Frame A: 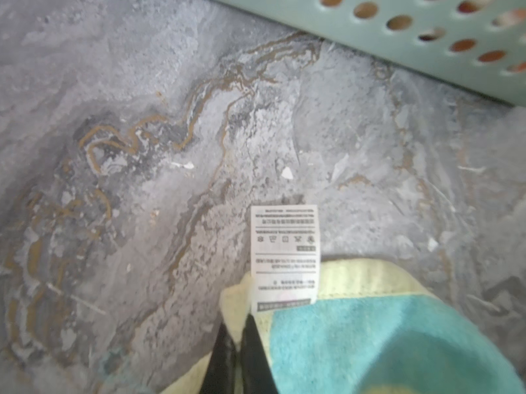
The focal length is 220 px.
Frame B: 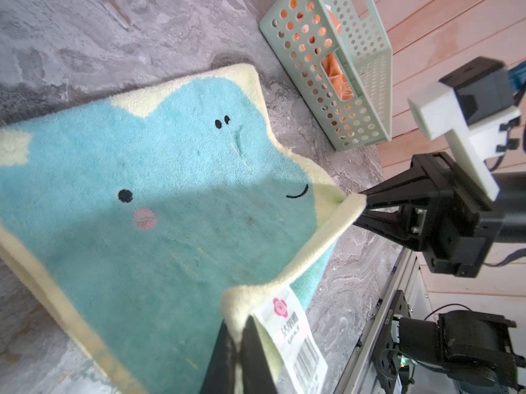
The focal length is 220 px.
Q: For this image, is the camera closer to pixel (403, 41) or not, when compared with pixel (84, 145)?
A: No
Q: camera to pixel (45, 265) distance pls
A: 100 mm
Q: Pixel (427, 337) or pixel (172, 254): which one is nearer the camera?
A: Pixel (172, 254)
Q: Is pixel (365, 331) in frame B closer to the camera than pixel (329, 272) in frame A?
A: No
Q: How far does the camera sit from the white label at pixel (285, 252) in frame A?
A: 103 mm
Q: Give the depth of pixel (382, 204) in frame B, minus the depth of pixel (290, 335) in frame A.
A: 127 mm
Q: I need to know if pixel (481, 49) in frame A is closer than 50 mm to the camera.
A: No
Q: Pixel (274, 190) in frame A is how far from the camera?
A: 107 mm
